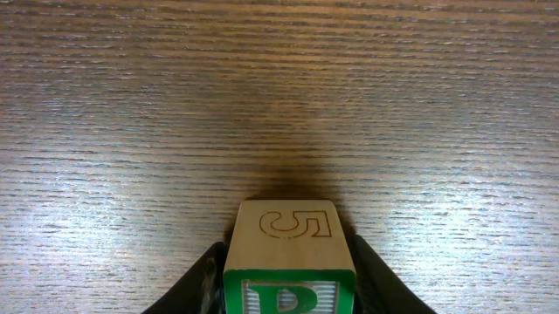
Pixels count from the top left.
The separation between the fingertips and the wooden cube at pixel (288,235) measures 0.02 meters.
